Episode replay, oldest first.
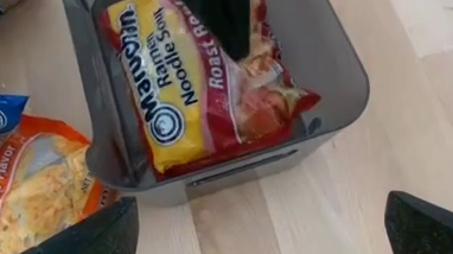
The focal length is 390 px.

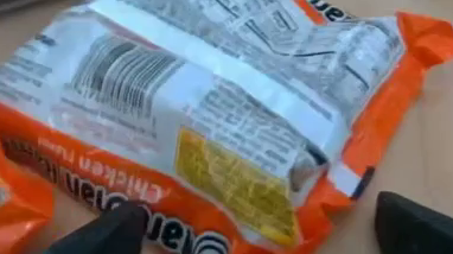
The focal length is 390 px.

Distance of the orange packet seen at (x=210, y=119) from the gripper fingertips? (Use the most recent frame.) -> roughly 0.032 m
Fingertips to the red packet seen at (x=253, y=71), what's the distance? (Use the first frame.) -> roughly 0.133 m
